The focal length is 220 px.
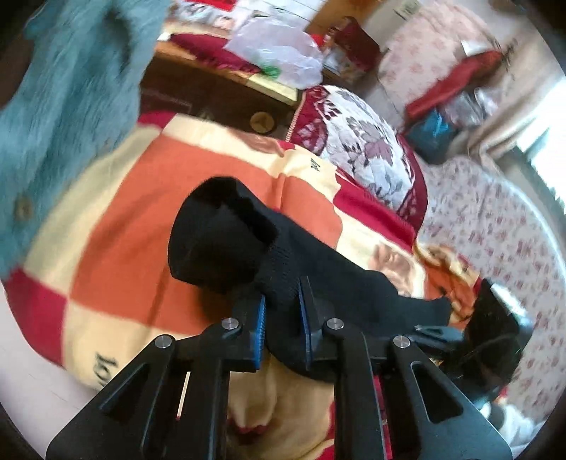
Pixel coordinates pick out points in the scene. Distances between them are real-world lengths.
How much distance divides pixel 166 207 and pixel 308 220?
0.606 ft

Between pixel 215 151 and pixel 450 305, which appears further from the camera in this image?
pixel 450 305

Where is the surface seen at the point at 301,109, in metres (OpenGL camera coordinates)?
(0.057, 0.323, -0.515)

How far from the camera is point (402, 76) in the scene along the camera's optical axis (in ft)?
3.46

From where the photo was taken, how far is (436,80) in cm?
87.7

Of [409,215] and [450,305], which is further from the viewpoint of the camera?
[409,215]

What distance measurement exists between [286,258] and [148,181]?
20.1 centimetres

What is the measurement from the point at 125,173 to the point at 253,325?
23.9 centimetres

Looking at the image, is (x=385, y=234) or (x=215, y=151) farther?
(x=385, y=234)

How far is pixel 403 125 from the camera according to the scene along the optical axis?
1177 mm

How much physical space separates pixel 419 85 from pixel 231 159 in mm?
1494

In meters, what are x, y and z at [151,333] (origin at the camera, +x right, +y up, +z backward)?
(-0.112, -0.089, -0.151)

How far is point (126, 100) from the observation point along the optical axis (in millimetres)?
171

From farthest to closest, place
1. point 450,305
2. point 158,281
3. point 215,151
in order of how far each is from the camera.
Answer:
point 450,305
point 215,151
point 158,281

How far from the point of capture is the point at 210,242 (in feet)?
0.42

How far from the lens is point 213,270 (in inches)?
5.37

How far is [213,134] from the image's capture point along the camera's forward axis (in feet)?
1.05

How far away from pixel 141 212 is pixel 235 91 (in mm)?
563

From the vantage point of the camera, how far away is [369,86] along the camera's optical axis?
1.24 metres

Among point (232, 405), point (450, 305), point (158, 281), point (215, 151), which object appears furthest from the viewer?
point (450, 305)

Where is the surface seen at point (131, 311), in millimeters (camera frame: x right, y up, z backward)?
(-132, -71, -149)

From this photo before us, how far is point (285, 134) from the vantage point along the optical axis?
27.68 inches

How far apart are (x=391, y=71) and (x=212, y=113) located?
4.413 feet
